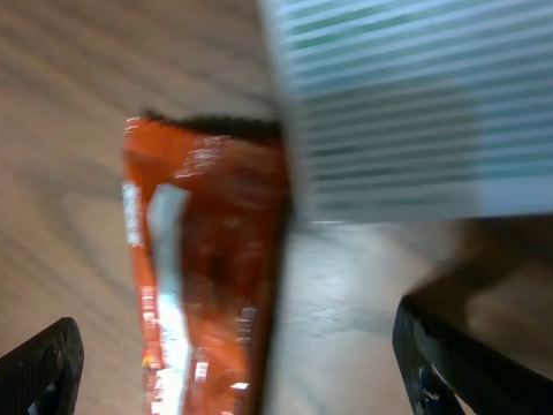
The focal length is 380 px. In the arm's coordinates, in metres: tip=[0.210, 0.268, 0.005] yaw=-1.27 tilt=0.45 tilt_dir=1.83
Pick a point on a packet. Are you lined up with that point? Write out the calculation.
Packet: pixel (206, 185)
Where the gripper would land: (248, 315)
Error right in the image ≈ -0.013 m
Error up in the image ≈ 0.036 m
Image right, in the arm's axes = (cos(yaw), sin(yaw)) = (cos(-1.27), sin(-1.27)) = (0.296, -0.955)
Image up, in the arm's axes = (-sin(yaw), cos(yaw)) = (0.955, 0.296)
Move = error right × image right + error up × image up = -0.013 × (0.296, -0.955) + 0.036 × (0.955, 0.296) = (0.031, 0.023) m
Target = tip + move = (0.210, 0.268) + (0.031, 0.023) = (0.241, 0.291) m
Distance to move = √(0.031² + 0.023²) = 0.039 m
Lined up (within 0.02 m)? 0.039 ≥ 0.02, so no
